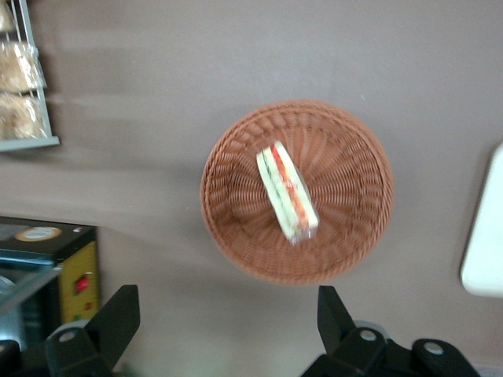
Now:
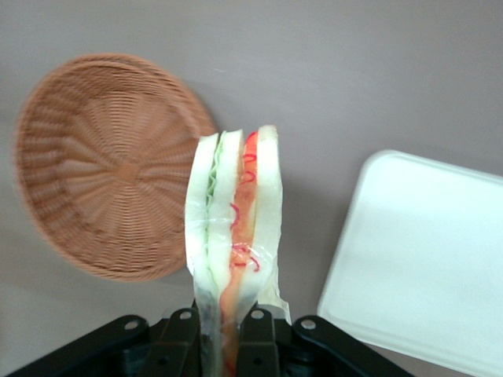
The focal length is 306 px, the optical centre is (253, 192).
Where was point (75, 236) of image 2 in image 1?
[254, 255]
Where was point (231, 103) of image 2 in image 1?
[376, 123]
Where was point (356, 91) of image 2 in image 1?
[481, 98]
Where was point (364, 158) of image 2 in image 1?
[492, 147]
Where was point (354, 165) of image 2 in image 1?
[482, 156]
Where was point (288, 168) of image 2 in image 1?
[427, 168]
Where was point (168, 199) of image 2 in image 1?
[330, 209]
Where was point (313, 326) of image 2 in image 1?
on the gripper
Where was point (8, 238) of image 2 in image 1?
[180, 266]
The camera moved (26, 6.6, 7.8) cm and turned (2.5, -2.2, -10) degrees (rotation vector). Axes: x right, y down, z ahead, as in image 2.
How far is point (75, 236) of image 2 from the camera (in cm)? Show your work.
Same point in image 1: (254, 255)
Lens distortion: small
With the camera's turn undone = (254, 255) rotated by (-2.5, 2.2, 10) degrees = (254, 269)
Parallax in x = 254 − 75 = 179 px
Pixels from centre = 254 − 253 = 1 px
Depth = (focal length × move right − pixels from centre × move ahead) / parallax = (306 × 26 − 1 × 7.8) / 179 = (7956 − 7.8) / 179 = 7948.2 / 179 = 44.4 cm
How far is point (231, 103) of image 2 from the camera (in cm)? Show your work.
Same point in image 1: (376, 123)
Lens distortion: small
With the camera's turn undone = (376, 123) rotated by (-2.5, 2.2, 10) degrees = (398, 159)
Parallax in x = 398 − 231 = 167 px
Pixels from centre = 398 − 253 = 145 px
Depth = (focal length × move right − pixels from centre × move ahead) / parallax = (306 × 26 − 145 × 7.8) / 167 = (7956 − 1131) / 167 = 6825 / 167 = 40.9 cm
